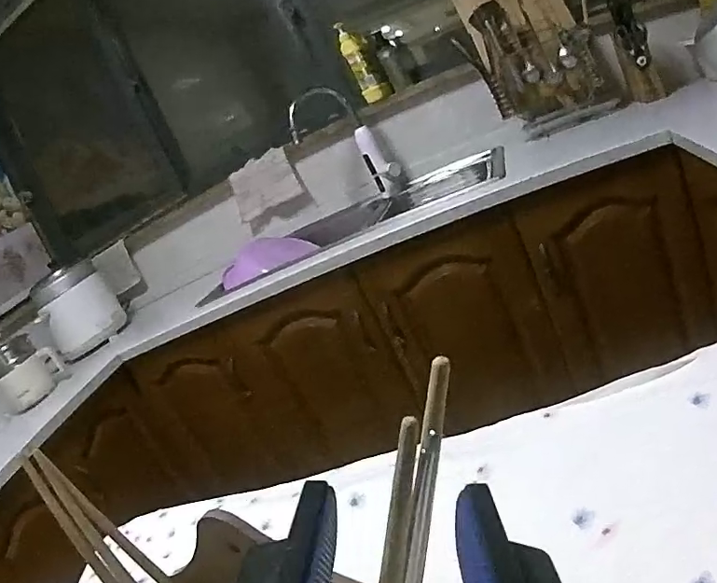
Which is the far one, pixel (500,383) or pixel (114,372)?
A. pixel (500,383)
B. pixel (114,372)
B
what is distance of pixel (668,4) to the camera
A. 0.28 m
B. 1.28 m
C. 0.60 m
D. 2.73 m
B
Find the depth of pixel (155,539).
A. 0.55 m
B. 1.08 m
A
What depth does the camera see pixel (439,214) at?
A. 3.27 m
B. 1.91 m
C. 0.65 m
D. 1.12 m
D
